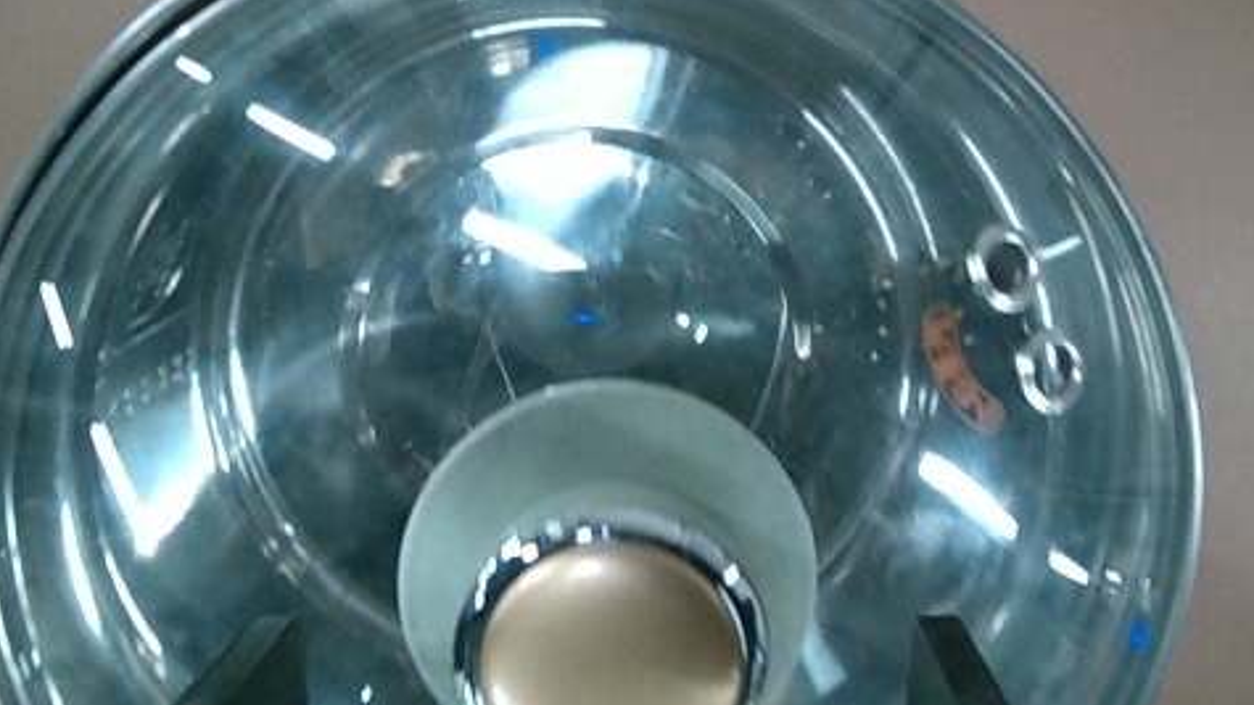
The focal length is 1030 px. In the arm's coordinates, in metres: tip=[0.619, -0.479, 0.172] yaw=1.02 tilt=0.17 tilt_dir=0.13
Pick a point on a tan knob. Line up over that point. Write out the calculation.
Tan knob: pixel (613, 666)
Spot straight below the gripper: (609, 638)
Gap right in the picture ≈ 0.000 m
Gap up in the picture ≈ 0.010 m, after correcting for the viewing angle (in raw pixels, the point is below the landing spot)
Picture right, in the arm's axes = (cos(yaw), sin(yaw)) = (cos(1.02), sin(1.02)) = (0.523, 0.852)
Picture up, in the arm's axes = (-sin(yaw), cos(yaw)) = (-0.852, 0.523)
Move = gap right × picture right + gap up × picture up = 0.000 × (0.523, 0.852) + 0.010 × (-0.852, 0.523) = (-0.009, 0.005) m
Target = tip + move = (0.619, -0.479) + (-0.009, 0.005) = (0.610, -0.474) m
Length of the move = √((-0.009)² + 0.005²) = 0.010 m
Already lined up (within 0.02 m)? 0.010 < 0.02, so yes
